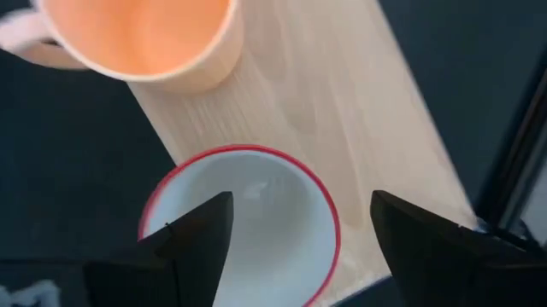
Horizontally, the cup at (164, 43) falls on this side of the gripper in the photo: left
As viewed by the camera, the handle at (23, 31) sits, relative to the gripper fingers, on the left.
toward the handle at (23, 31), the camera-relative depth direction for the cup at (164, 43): closer
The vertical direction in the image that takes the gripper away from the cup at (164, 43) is down.
